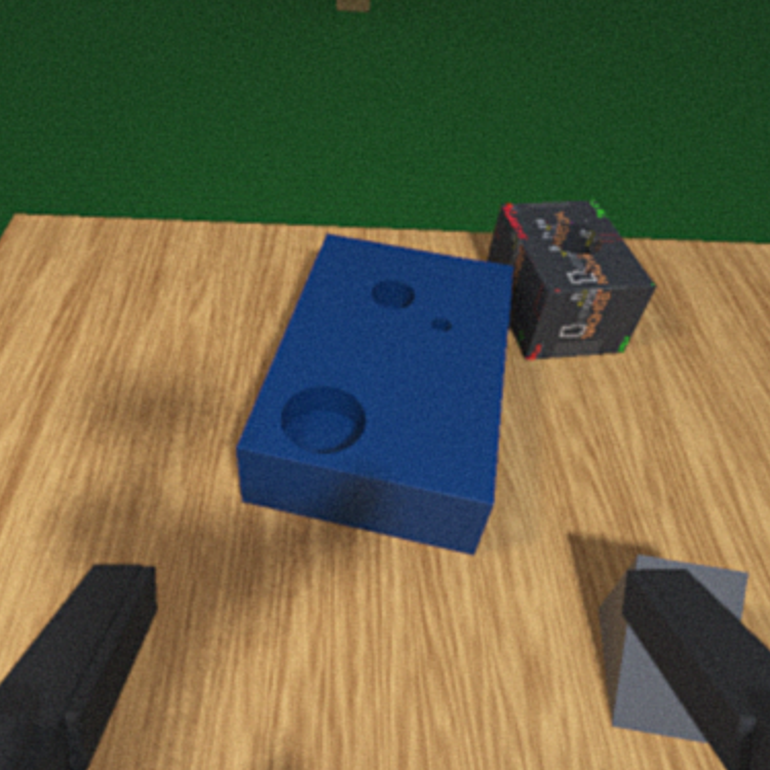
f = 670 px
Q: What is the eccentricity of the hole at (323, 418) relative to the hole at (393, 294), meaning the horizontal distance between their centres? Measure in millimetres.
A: 111
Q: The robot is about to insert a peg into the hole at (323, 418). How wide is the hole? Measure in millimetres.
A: 45
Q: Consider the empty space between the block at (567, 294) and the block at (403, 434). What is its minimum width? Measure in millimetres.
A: 7
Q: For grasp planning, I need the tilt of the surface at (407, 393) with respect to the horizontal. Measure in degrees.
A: 0
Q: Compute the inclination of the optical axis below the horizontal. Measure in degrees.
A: 48
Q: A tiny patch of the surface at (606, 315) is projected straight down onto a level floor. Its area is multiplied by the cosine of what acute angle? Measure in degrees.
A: 90
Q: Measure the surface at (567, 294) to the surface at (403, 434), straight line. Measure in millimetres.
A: 155
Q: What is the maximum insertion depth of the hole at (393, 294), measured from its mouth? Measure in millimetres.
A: 22
